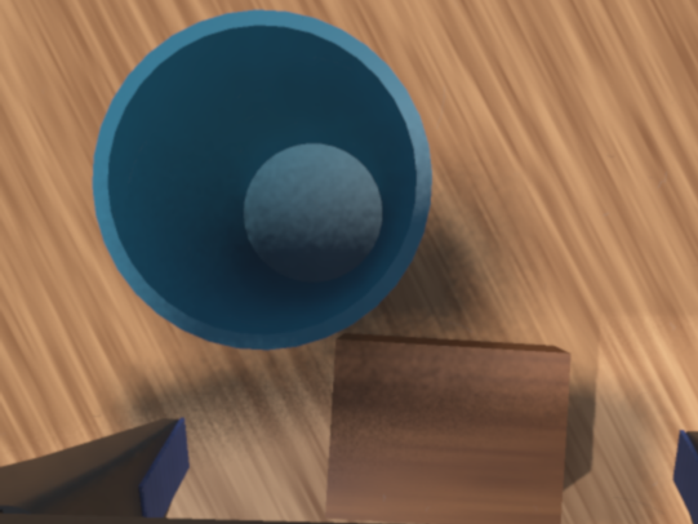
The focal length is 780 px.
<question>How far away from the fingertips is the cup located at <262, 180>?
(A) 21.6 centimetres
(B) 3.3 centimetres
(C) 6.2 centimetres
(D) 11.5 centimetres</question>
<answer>D</answer>
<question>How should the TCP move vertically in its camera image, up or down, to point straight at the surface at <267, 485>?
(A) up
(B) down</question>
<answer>B</answer>
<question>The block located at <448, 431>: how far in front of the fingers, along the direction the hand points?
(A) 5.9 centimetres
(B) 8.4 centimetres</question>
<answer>A</answer>
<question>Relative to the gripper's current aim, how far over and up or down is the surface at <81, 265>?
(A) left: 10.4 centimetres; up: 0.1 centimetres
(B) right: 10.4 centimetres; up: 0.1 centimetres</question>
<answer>A</answer>
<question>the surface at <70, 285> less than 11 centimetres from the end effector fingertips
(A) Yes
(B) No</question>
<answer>B</answer>
